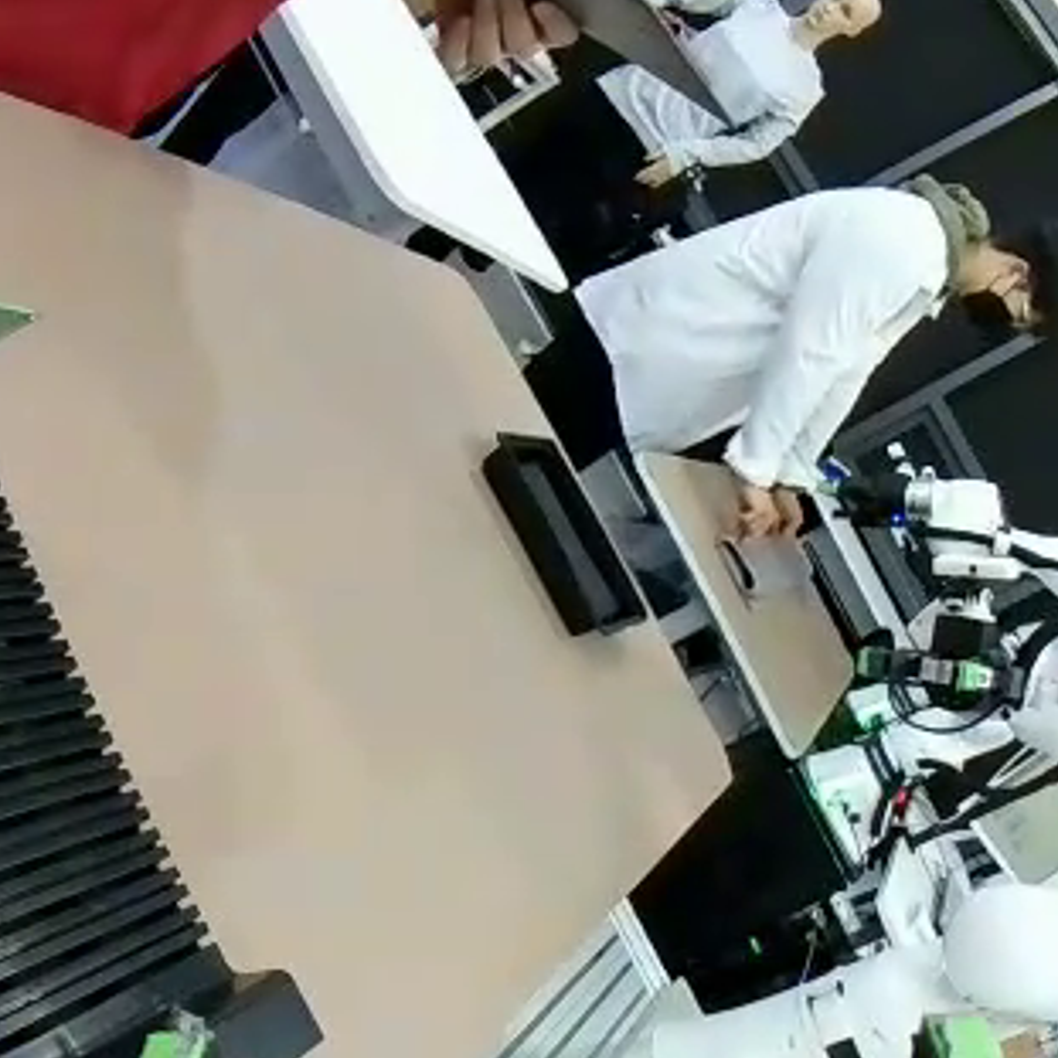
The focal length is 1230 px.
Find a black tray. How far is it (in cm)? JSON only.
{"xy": [535, 488], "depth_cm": 106.2}
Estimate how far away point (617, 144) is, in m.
3.186
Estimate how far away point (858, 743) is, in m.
2.259
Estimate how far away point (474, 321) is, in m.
1.169
